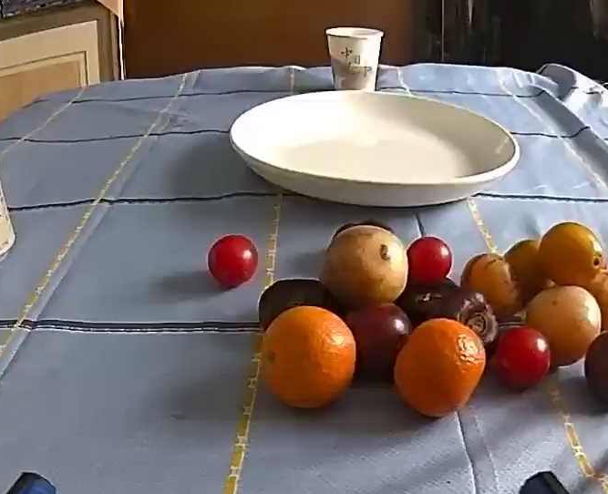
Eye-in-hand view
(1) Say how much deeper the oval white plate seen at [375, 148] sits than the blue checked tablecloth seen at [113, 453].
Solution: 12.0 in
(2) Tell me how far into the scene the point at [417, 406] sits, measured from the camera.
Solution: 9.6 in
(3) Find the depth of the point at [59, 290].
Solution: 14.1 in
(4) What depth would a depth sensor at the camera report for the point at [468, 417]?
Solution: 10.0 in
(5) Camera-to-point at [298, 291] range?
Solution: 12.3 in
